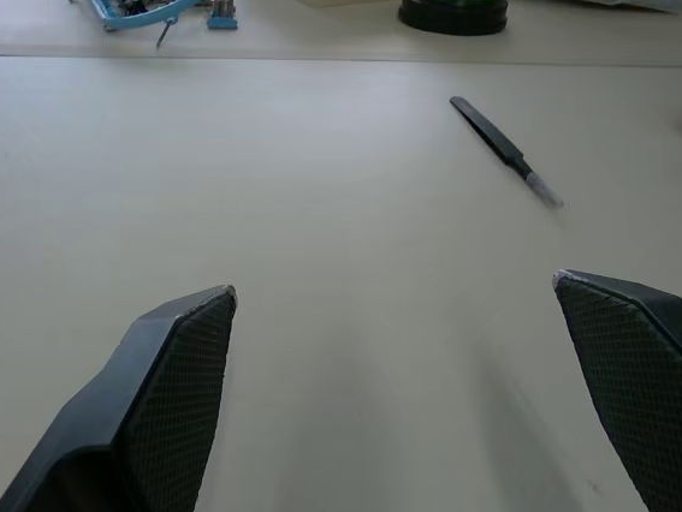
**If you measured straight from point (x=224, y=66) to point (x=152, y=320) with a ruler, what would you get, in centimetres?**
about 26.6 centimetres

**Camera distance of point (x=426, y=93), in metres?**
about 0.278 metres

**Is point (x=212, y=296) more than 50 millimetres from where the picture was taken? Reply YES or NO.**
YES

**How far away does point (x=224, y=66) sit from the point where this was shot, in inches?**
about 11.9 inches

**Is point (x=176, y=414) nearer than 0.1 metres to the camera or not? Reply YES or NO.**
YES

